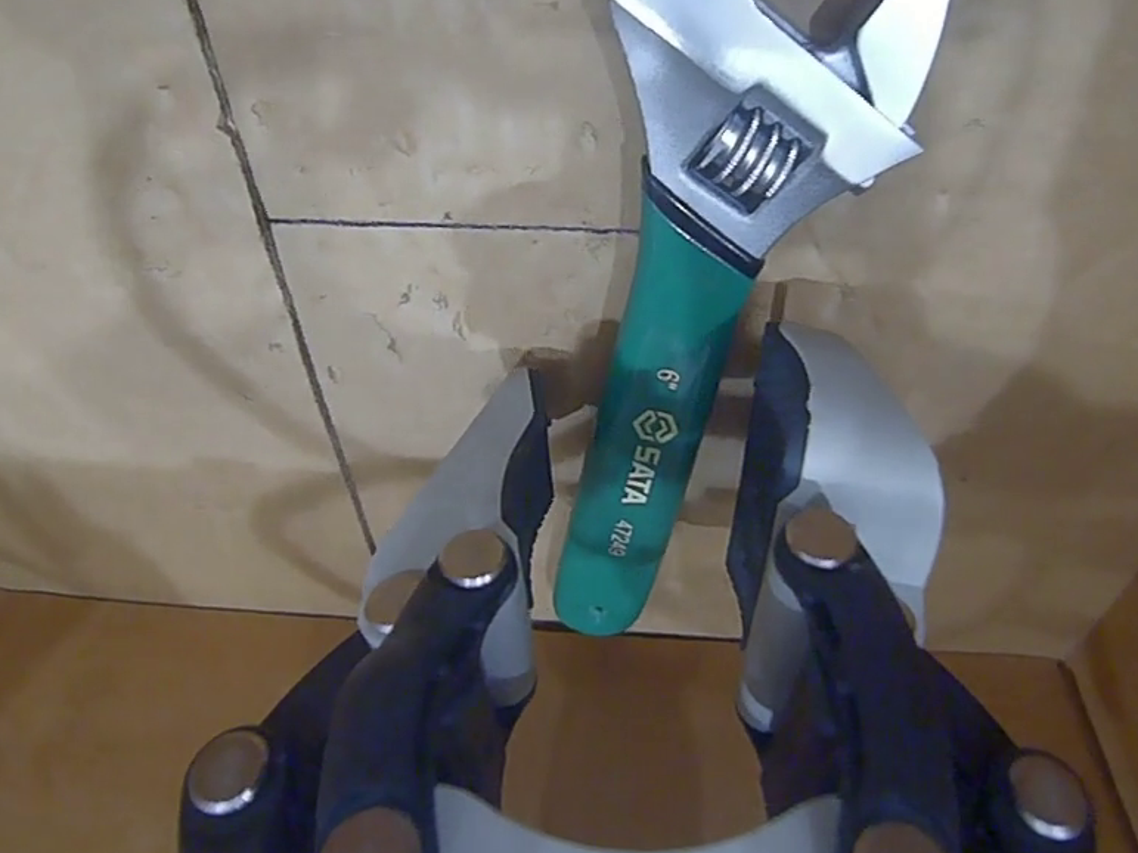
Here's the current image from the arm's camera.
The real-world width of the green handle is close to 0.018 m.
